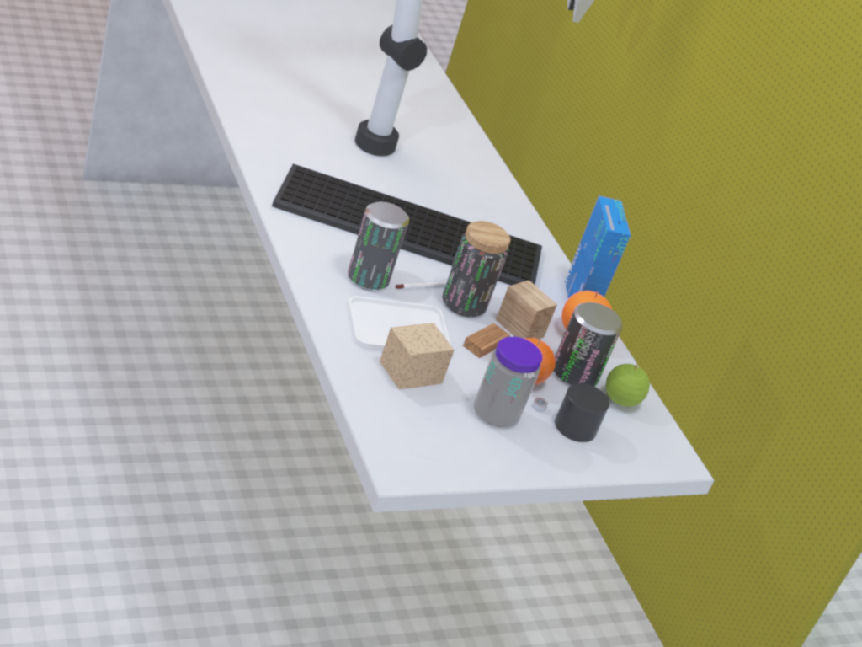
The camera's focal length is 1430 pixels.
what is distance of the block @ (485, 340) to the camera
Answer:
roughly 2.09 m
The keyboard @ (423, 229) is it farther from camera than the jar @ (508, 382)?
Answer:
yep
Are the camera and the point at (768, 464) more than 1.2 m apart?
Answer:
yep
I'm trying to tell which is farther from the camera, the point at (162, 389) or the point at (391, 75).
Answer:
the point at (162, 389)
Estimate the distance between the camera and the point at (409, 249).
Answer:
roughly 2.25 m
